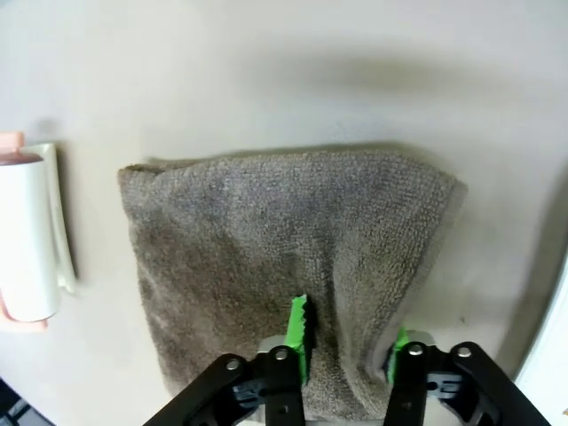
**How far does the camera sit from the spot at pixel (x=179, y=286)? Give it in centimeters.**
~15.8 centimeters

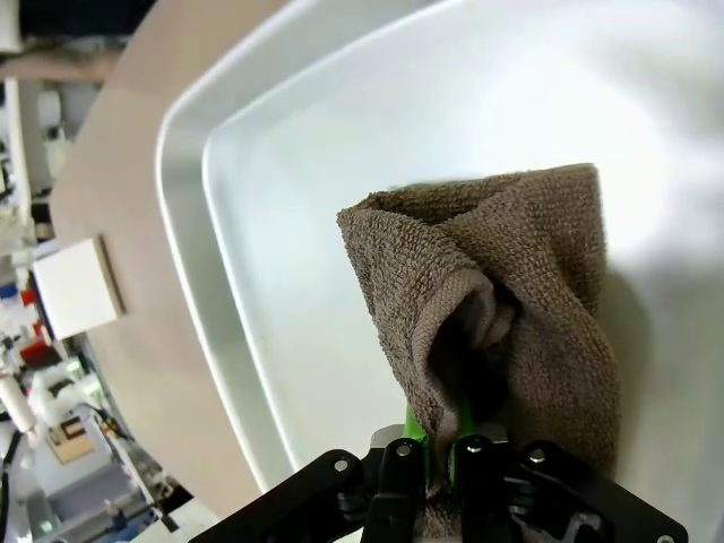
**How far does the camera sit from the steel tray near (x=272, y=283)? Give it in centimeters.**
~22.0 centimeters

